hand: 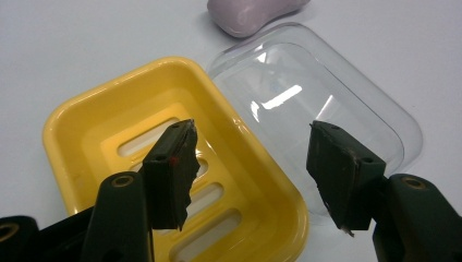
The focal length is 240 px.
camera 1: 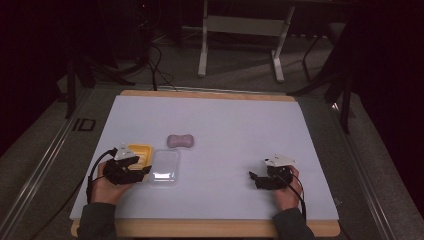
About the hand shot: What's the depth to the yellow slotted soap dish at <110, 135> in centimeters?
Around 14.7 cm.
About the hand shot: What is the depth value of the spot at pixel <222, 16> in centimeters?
Around 18.5 cm.
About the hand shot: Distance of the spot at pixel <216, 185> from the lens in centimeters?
Around 14.0 cm.
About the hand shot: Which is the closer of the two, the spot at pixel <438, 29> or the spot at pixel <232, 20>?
The spot at pixel <232, 20>.
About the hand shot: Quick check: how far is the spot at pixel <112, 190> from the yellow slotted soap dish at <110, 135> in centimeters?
Around 9.4 cm.
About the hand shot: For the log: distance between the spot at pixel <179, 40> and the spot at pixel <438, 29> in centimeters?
Around 23.2 cm.
